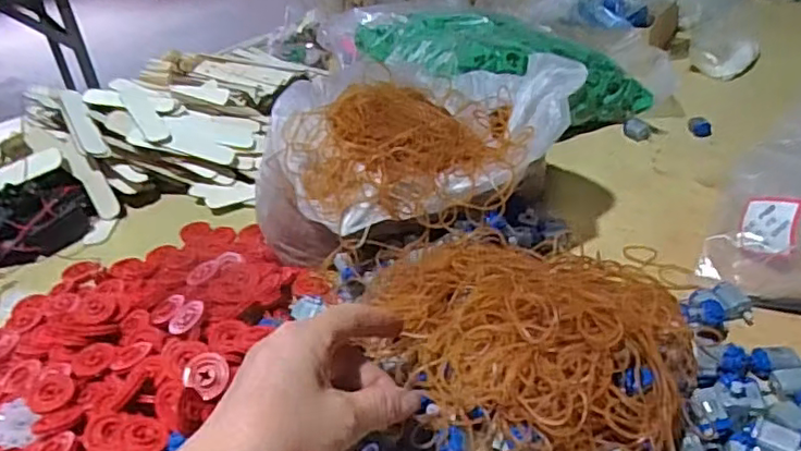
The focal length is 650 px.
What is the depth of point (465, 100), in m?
0.537
